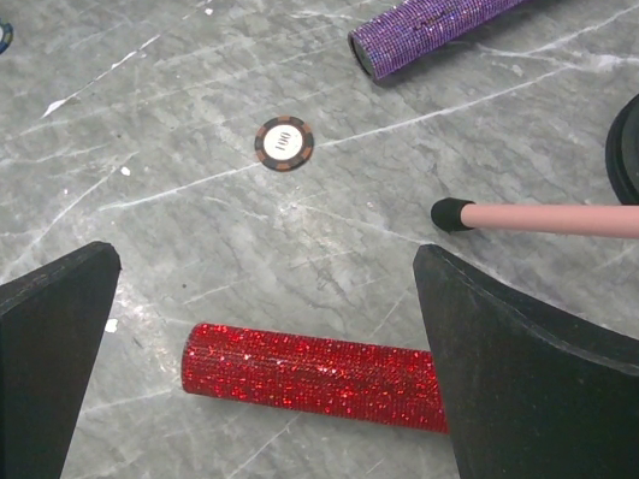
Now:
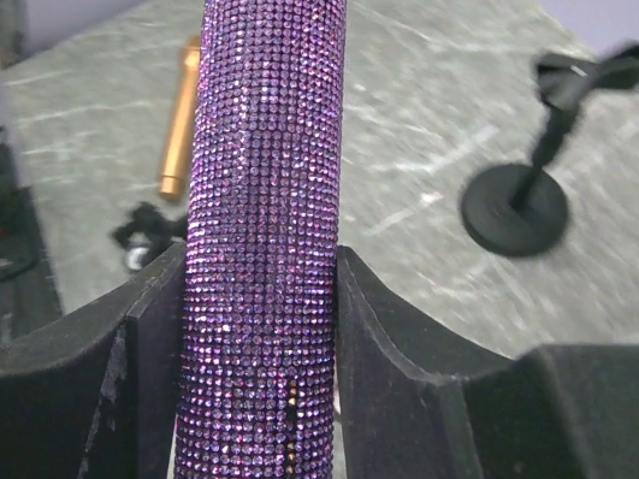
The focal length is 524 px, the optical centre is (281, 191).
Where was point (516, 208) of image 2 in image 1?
out of view
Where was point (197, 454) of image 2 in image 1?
moved
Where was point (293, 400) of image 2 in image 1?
moved
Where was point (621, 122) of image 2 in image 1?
out of view
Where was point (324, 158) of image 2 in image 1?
moved
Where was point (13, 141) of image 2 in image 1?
out of view
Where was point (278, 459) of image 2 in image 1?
moved
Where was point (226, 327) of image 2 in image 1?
moved
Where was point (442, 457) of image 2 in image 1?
on the gripper
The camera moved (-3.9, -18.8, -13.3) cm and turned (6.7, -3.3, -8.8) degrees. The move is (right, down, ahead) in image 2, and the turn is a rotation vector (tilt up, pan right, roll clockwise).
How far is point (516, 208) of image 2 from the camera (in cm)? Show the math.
In image 1: out of view, so can't triangulate
Estimated depth ≈ 53.8 cm
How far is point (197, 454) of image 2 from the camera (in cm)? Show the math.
In image 1: it moved, so can't triangulate
Estimated depth ≈ 11.3 cm
